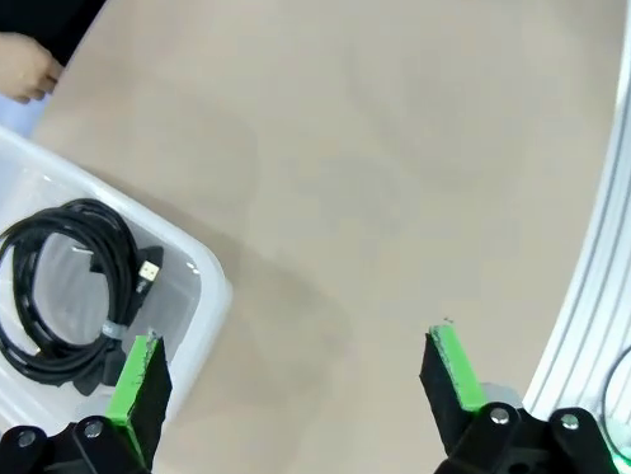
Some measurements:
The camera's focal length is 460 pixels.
Quick one: the coil @ [64, 296] or the spot at [437, 463], which is farther out from the camera?
Answer:
The coil @ [64, 296] lies farther out.
Quick one: the spot at [441, 245] or the spot at [178, 3], which is farther out from the camera?
Answer:
The spot at [178, 3] lies farther out.
What's the camera depth reading for the spot at [356, 389]? Roughly is fine.
Answer:
Roughly 39 cm from the viewpoint.
Could you estimate how far the spot at [343, 256] is from the camera? Roughly is fine.
Answer:
It's about 41 cm away.
Next, the distance between the coil @ [64, 296] and the spot at [152, 209]. Roughly is fine.
Answer:
They're about 14 cm apart.
